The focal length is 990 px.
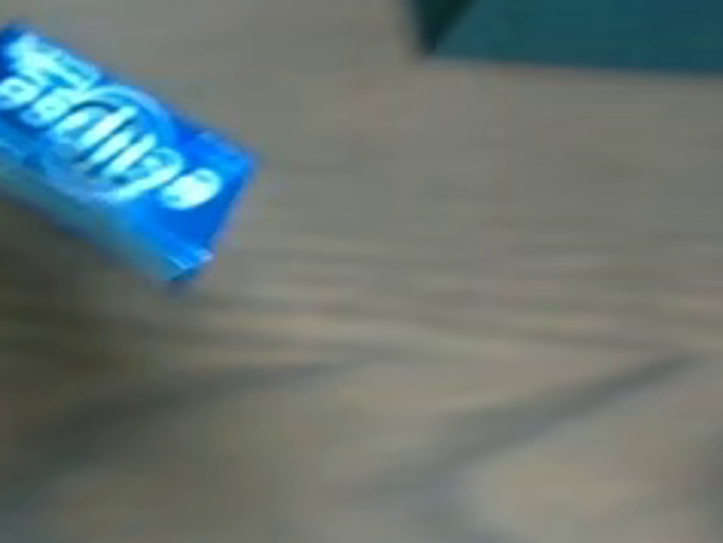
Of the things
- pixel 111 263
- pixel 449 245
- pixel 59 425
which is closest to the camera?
pixel 59 425

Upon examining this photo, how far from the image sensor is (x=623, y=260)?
1.071ft

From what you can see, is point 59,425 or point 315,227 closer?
point 59,425

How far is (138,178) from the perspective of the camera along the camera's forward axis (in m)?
0.24

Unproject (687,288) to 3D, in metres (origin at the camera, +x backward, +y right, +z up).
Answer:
(-0.332, 0.098, -0.005)

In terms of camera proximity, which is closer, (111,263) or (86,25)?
(111,263)

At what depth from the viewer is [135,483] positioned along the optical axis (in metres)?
0.24

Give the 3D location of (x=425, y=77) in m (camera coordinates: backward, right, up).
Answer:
(-0.323, 0.019, 0.061)

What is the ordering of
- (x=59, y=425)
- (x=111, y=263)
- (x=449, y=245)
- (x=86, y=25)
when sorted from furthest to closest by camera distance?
(x=449, y=245)
(x=86, y=25)
(x=111, y=263)
(x=59, y=425)

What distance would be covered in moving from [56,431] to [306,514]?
0.07 meters

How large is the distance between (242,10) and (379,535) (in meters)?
0.16

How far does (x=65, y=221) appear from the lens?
25.2cm

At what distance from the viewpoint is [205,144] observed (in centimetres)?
25.7

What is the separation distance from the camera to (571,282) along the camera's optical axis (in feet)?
1.04

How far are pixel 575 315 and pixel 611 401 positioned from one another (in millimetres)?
26

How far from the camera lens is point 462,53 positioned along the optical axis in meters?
0.33

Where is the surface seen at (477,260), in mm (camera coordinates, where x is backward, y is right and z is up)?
(-305, 32, 3)

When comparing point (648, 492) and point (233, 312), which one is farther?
point (648, 492)

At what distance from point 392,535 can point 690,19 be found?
0.18 metres

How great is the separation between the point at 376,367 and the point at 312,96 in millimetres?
85

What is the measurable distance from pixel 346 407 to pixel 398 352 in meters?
0.02

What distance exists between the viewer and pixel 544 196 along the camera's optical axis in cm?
32.4

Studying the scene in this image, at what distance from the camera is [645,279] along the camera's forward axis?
0.33 metres
